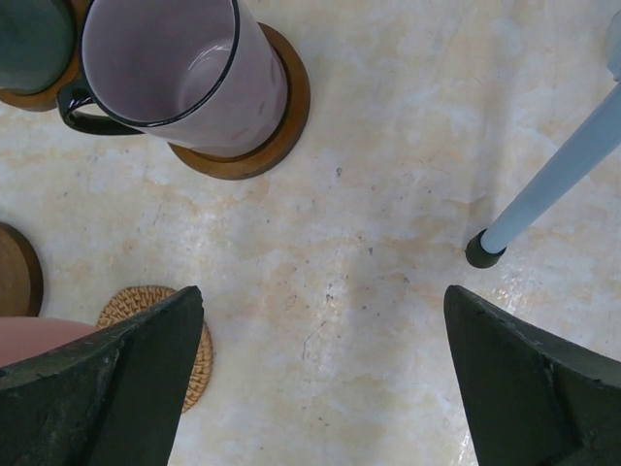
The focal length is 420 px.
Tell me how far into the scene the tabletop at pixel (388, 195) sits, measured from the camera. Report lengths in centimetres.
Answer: 27.0 cm.
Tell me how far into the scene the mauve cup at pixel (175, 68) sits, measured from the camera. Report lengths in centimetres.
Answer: 28.1 cm.
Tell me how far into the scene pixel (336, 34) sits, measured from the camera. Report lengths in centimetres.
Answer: 28.3 cm.
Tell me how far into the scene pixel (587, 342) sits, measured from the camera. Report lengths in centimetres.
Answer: 23.5 cm.
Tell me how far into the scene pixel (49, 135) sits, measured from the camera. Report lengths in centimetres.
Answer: 34.6 cm.
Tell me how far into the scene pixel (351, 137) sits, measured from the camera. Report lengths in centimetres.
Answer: 27.8 cm.
